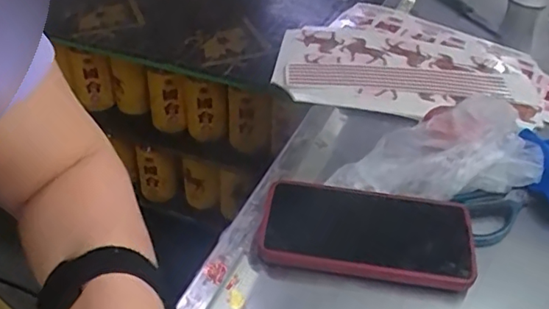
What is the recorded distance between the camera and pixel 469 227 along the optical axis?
0.47 metres

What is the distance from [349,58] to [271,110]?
0.42m

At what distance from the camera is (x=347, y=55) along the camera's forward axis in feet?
2.26

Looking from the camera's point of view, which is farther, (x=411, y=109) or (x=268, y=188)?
(x=411, y=109)

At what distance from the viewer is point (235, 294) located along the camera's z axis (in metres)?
0.41

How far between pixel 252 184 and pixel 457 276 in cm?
80.4

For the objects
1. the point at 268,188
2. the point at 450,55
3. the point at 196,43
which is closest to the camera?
the point at 268,188

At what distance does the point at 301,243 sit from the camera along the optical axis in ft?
1.44

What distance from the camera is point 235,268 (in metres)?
0.43

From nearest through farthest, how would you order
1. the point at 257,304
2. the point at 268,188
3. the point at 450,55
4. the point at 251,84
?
the point at 257,304 → the point at 268,188 → the point at 450,55 → the point at 251,84

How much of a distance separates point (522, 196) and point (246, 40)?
31.35 inches

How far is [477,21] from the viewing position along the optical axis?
834 mm

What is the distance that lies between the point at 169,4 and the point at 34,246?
113.0cm

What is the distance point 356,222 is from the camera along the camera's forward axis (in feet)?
1.50

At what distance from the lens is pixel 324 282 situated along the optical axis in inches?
16.80

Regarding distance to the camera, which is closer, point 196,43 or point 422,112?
point 422,112

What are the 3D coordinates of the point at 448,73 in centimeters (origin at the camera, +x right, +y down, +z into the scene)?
(21.2, -9.8, 67.7)

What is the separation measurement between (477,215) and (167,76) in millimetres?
800

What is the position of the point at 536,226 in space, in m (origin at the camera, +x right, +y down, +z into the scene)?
(0.238, 0.065, 0.505)

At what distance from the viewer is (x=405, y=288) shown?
426 mm

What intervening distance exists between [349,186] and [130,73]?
31.98 inches

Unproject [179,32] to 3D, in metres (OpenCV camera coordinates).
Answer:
(-0.216, -0.277, 1.256)

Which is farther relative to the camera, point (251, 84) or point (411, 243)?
point (251, 84)
